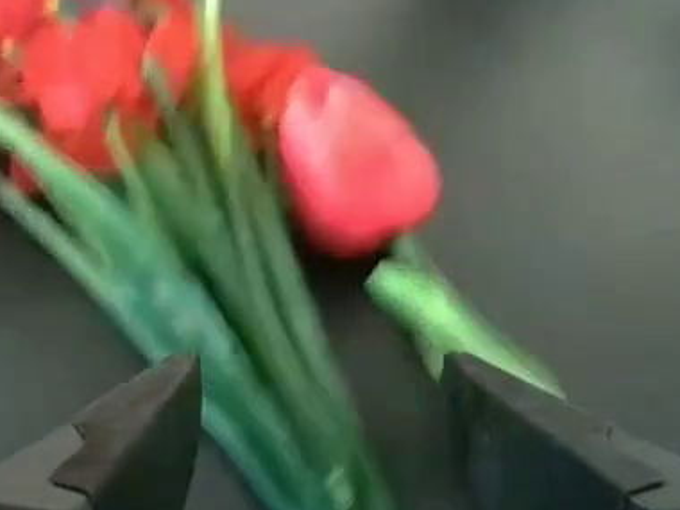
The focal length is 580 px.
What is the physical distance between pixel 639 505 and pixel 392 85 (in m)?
0.168

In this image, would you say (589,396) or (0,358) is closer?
(0,358)

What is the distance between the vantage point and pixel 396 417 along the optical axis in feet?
0.427

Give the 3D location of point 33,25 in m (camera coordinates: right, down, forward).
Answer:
(-0.067, -0.050, 0.120)

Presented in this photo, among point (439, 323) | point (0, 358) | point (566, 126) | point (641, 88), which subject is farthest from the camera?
point (641, 88)

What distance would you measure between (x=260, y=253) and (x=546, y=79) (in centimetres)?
15.7

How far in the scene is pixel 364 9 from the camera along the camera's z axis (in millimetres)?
228

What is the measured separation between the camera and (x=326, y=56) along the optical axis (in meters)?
0.205

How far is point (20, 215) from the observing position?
0.422 ft

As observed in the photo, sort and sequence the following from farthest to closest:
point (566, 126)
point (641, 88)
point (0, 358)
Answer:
point (641, 88), point (566, 126), point (0, 358)

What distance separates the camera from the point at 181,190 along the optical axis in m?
0.127

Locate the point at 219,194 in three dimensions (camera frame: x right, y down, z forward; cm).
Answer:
(-2.8, -1.4, 13.0)

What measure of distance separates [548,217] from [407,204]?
6.8 centimetres

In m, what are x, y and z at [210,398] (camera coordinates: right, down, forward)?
(-0.026, 0.028, 0.112)

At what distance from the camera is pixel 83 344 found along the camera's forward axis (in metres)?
0.115

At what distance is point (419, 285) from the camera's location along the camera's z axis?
0.475 feet

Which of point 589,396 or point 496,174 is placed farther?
point 496,174

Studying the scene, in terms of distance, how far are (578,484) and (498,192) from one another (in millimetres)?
130

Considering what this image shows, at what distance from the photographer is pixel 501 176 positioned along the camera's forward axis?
19.3 centimetres

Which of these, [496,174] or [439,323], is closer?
[439,323]

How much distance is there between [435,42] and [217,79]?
0.119 m

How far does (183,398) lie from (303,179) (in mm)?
59

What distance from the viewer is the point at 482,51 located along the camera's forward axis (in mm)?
233
